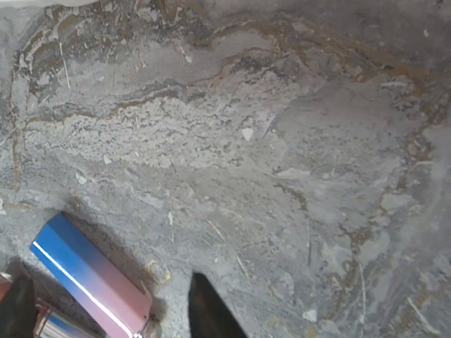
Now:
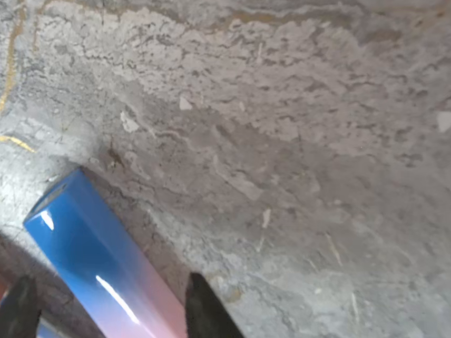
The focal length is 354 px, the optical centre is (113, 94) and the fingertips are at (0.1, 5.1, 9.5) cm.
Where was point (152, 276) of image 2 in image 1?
[114, 271]
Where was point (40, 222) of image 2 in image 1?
[36, 246]
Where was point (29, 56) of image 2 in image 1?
[23, 154]
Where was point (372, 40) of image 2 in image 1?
[191, 100]
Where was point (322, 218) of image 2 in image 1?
[201, 210]
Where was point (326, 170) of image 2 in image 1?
[194, 180]
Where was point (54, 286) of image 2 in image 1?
[62, 294]
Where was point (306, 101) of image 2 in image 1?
[169, 142]
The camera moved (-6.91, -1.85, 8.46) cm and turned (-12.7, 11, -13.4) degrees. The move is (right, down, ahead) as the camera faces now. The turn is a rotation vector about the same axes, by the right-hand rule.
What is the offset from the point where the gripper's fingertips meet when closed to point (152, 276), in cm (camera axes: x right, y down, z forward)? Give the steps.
Same point in image 1: (114, 271)
Lens distortion: small
With the camera's turn undone = (114, 271) rotated by (12.7, -11, 13.4) degrees = (18, 173)
Parallax in x = 18 - 152 = -134 px
Pixels from centre = 18 - 113 = -95 px
Depth = (focal length * move right - pixels from centre * move ahead) / parallax = (354 * (-6.91) - (-95) * 8.46) / (-134) = (-2446.14 - (-803.7)) / (-134) = -1642.44 / (-134) = 12.3 cm
Right of the camera ≈ 1.3 cm
Down from the camera ≈ 5.9 cm
From the fingertips = (right, down, depth) - fingertips = (1.3, 5.9, 12.3) - (0.1, 5.1, 9.5) = (1.2, 0.8, 2.8) cm
Would closing now pinch that exact spot? no
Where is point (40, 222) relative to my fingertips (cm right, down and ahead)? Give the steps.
Same point in image 1: (36, 246)
Lens distortion: small
With the camera's turn undone = (36, 246) rotated by (12.7, -11, 13.4) degrees = (-57, 138)
Parallax in x = -57 - 40 = -97 px
Pixels from centre = -57 - 113 = -170 px
Depth = (focal length * move right - pixels from centre * move ahead) / parallax = (354 * (-6.91) - (-170) * 8.46) / (-97) = (-2446.14 - (-1438.2)) / (-97) = -1007.94 / (-97) = 10.4 cm
Right of the camera ≈ -2.2 cm
Down from the camera ≈ 3.5 cm
From the fingertips = (right, down, depth) - fingertips = (-2.2, 3.5, 10.4) - (0.1, 5.1, 9.5) = (-2.3, -1.6, 0.9) cm
Would closing now pinch that exact spot? maybe
